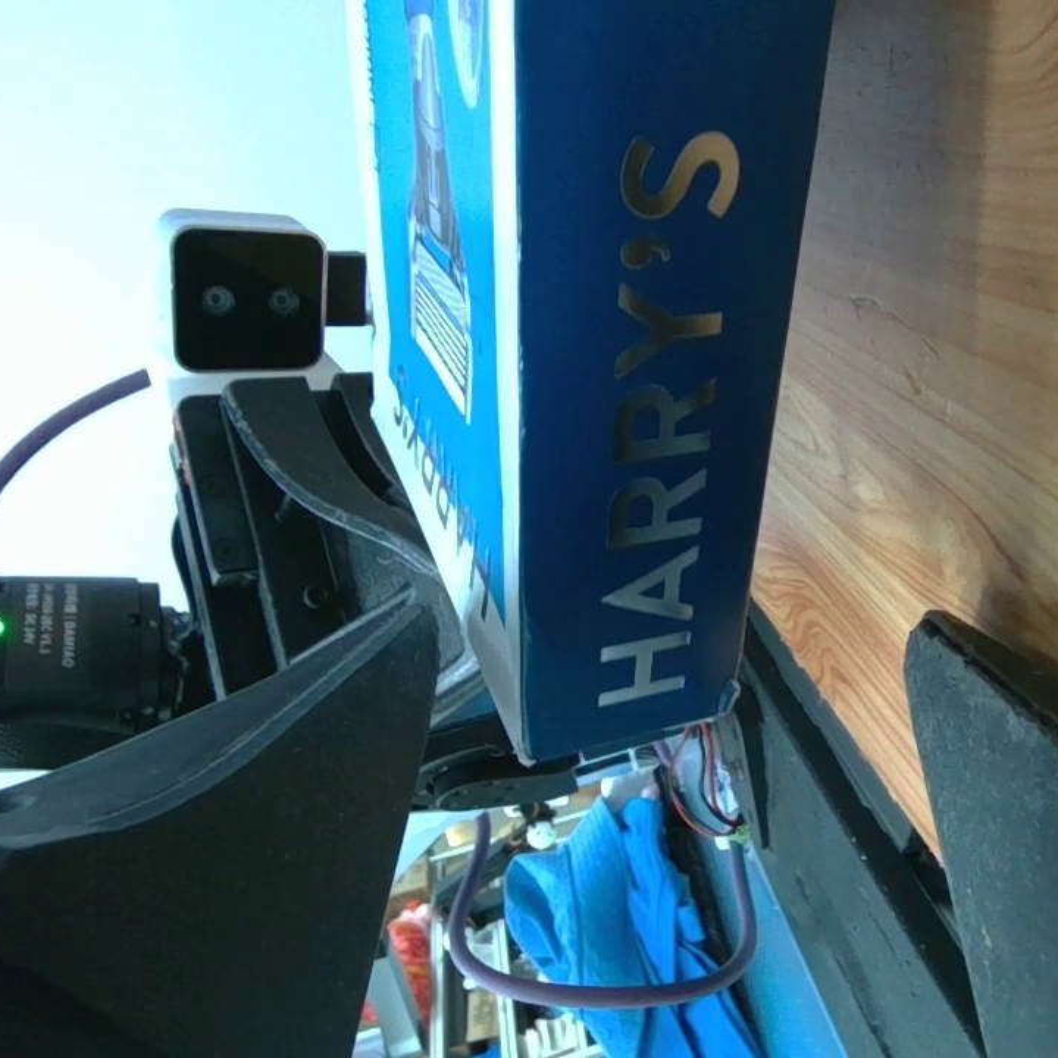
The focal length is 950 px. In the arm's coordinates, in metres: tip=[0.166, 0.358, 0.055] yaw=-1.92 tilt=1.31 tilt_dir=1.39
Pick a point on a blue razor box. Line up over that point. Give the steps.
Blue razor box: at (589, 130)
Going straight down, the gripper lands at: (948, 562)
Offset right in the image ≈ -0.017 m
Offset up in the image ≈ 0.080 m
Image right, in the arm's axes = (cos(yaw), sin(yaw)) = (cos(-1.92), sin(-1.92)) = (-0.342, -0.940)
Image up, in the arm's axes = (-sin(yaw), cos(yaw)) = (0.940, -0.342)
Move = offset right · image right + offset up · image up = -0.017 · (-0.342, -0.940) + 0.080 · (0.940, -0.342) = (0.081, -0.011) m
New position = tip + move = (0.166, 0.358) + (0.081, -0.011) = (0.247, 0.347) m
Distance to move = √(0.081² + (-0.011)²) = 0.082 m
Already lined up (within 0.02 m)? 0.082 ≥ 0.02, so no
